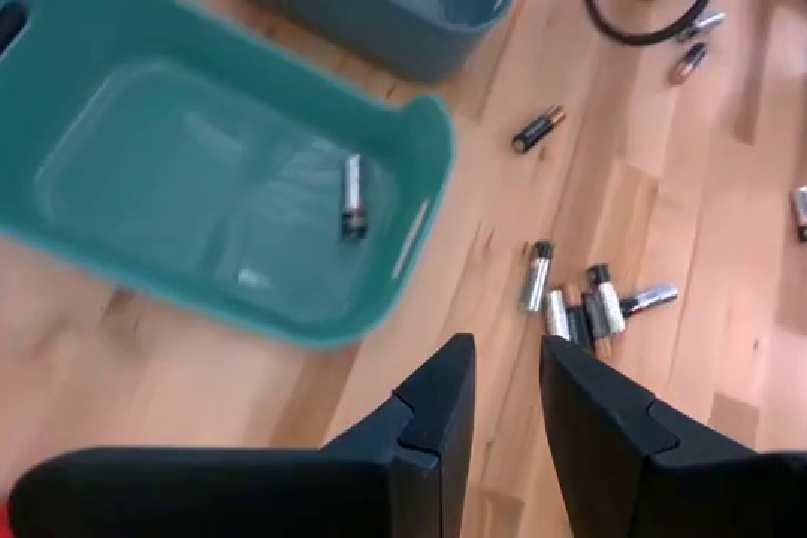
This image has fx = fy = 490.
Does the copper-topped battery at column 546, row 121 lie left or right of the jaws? right
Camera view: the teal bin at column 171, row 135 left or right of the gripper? left
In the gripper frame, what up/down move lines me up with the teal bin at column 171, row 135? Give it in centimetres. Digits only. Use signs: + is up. 3.6
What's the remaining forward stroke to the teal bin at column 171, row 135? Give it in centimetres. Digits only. 18.9
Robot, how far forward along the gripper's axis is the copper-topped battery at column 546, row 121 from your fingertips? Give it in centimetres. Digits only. 27.1
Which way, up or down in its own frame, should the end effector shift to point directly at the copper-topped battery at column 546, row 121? up
